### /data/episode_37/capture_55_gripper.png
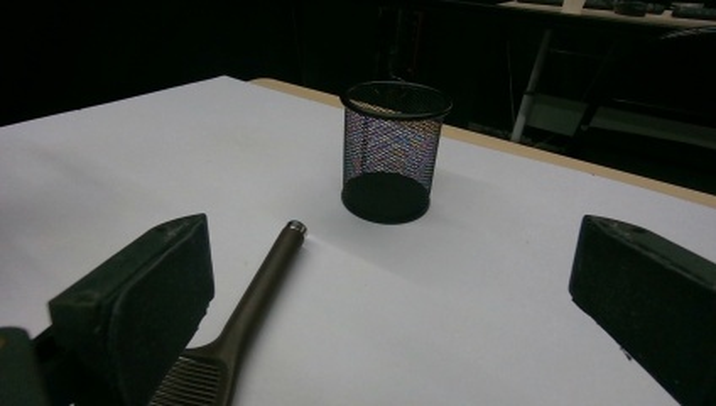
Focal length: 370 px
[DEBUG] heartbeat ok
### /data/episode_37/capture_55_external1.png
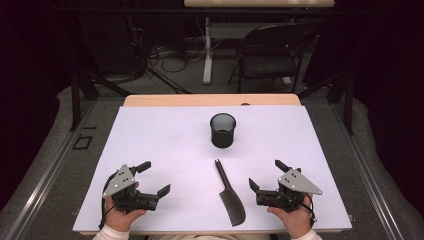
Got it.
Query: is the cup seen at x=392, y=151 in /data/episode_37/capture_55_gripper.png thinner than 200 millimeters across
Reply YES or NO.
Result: YES.
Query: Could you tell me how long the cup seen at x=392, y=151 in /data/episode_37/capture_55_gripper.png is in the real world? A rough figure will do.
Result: Approx. 128 millimeters.
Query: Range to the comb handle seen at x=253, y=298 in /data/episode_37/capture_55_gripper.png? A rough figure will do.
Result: Approx. 222 millimeters.
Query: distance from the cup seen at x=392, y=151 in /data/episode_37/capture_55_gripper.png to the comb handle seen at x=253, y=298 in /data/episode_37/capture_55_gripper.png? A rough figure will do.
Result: Approx. 143 millimeters.
